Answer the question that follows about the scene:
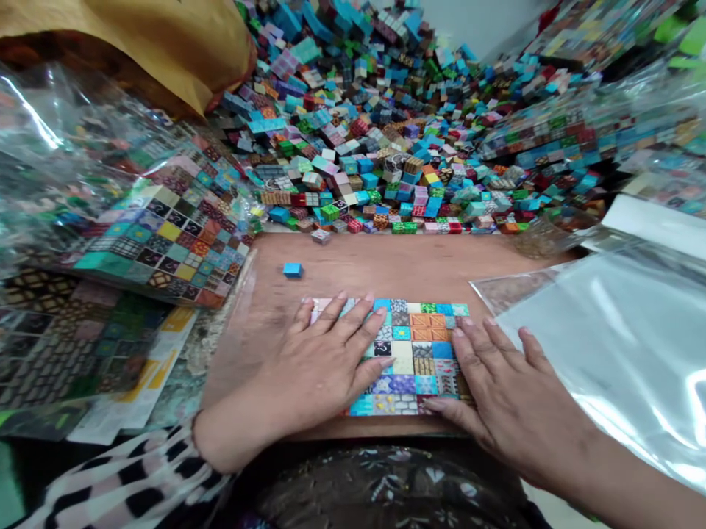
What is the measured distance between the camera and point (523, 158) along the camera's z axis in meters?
0.402

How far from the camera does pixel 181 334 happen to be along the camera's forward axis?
0.974 feet

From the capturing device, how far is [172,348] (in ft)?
0.941

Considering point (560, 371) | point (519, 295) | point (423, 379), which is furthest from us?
point (519, 295)

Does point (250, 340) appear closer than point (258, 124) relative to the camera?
Yes

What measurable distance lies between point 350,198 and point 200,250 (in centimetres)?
22.0

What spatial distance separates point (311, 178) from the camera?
0.343 meters

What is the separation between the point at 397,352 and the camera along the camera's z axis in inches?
9.27

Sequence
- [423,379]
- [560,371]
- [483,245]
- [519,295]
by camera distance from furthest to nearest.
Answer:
[483,245] → [519,295] → [560,371] → [423,379]

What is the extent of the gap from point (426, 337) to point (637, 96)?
19.60 inches

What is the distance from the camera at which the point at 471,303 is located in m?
0.308

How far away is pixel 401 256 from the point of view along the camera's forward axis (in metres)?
0.355

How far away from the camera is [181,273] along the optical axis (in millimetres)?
259

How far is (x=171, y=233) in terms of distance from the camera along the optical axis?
0.822ft

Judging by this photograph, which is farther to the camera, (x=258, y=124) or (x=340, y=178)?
(x=258, y=124)

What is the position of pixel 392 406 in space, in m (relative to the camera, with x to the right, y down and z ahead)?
(0.037, 0.170, 0.206)

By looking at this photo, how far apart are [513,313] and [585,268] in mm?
149

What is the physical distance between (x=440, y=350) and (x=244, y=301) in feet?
0.822

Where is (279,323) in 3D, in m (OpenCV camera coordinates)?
(-0.087, 0.096, 0.291)

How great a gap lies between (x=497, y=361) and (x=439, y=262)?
0.191m

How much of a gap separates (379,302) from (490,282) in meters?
0.182

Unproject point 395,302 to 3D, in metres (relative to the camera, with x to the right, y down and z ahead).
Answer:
(0.051, 0.059, 0.270)

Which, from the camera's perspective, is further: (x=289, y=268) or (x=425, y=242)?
(x=425, y=242)
